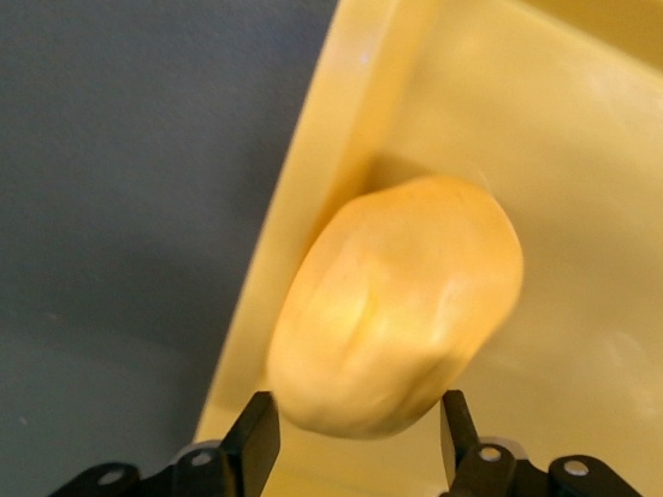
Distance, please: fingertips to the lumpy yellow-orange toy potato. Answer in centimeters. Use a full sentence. The lumpy yellow-orange toy potato lies roughly 6.7 cm from the fingertips.
